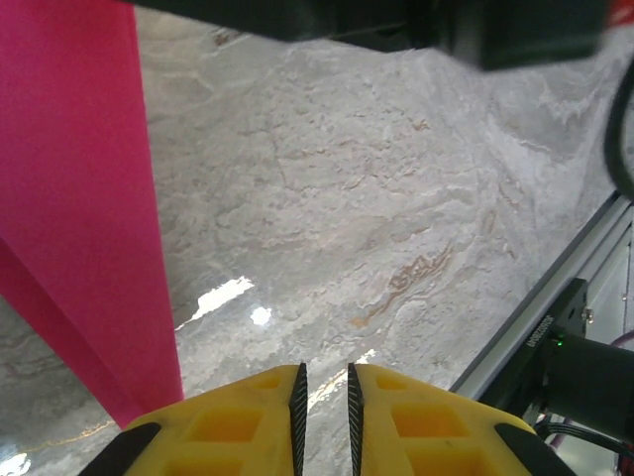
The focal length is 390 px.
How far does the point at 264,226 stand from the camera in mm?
125

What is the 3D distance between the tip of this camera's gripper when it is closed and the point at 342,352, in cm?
6.5

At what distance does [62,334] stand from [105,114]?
0.052 m

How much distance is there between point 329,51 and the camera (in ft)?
0.436

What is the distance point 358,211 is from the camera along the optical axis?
15.3 cm

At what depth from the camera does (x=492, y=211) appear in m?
0.230

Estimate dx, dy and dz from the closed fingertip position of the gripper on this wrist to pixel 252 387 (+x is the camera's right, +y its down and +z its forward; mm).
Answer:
(-15, -6, -18)

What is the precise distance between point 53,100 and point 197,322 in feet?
0.215

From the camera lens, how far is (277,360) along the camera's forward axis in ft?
0.443

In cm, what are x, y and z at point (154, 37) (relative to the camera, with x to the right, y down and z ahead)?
(-4.2, -5.0, 9.5)

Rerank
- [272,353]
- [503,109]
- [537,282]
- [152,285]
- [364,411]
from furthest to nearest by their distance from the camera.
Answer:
[537,282] > [503,109] > [272,353] > [152,285] > [364,411]

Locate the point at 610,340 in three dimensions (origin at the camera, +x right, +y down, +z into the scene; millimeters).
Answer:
(371, 131, 493)

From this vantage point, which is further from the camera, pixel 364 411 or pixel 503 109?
pixel 503 109

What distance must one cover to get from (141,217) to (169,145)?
2.0 centimetres

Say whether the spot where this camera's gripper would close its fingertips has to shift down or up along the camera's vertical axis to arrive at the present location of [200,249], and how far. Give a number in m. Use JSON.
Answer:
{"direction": "up", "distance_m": 0.032}

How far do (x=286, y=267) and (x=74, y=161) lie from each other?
0.069 metres

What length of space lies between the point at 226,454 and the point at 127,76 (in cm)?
8.5

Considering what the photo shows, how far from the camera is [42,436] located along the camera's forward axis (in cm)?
9.0

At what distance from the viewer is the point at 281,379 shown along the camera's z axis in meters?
0.079

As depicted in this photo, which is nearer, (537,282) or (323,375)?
(323,375)

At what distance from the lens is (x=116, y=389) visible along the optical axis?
99mm

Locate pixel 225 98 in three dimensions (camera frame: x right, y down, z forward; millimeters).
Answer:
(-27, -40, 110)

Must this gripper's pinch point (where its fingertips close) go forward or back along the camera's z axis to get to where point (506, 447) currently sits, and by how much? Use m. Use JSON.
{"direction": "back", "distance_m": 0.037}

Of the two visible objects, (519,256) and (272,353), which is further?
(519,256)

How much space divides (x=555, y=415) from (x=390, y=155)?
28.5 centimetres

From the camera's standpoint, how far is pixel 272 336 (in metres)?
0.132

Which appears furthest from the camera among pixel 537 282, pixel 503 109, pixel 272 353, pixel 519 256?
pixel 537 282
